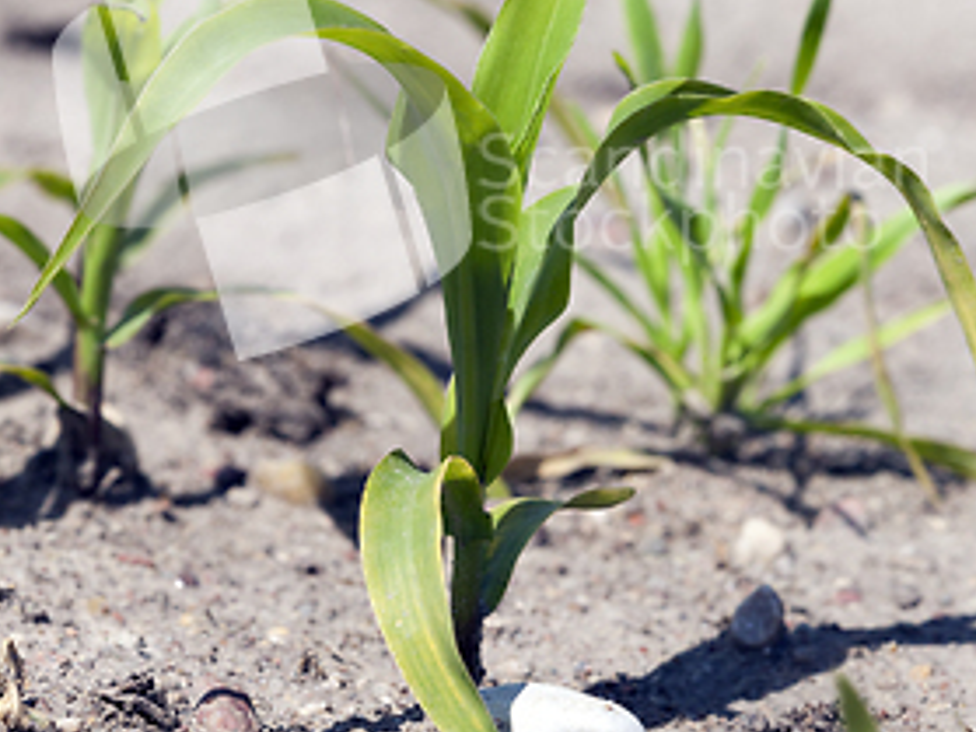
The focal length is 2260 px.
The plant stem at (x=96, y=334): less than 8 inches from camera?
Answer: no
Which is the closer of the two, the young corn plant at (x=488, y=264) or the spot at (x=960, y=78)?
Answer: the young corn plant at (x=488, y=264)
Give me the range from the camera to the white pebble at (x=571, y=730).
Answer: ~16.0 inches
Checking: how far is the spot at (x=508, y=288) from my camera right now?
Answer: ~15.8 inches
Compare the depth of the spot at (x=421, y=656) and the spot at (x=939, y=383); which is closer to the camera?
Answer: the spot at (x=421, y=656)
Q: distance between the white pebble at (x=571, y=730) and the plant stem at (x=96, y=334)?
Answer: ~5.2 inches
